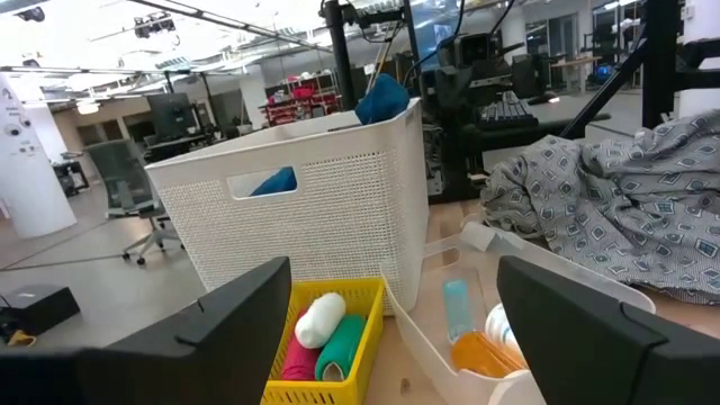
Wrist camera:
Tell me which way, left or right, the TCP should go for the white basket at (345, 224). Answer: left
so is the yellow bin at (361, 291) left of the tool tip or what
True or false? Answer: True
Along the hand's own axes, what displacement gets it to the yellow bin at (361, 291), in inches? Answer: left 0.5, down 6.6 and forward 9.7
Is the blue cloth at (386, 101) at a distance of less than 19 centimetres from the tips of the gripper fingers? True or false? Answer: False
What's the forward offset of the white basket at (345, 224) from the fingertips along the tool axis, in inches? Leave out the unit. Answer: 10.1
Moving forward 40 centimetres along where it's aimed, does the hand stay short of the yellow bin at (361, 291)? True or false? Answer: False
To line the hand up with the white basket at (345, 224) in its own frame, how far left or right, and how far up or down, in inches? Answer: left 1.2 and down 3.7
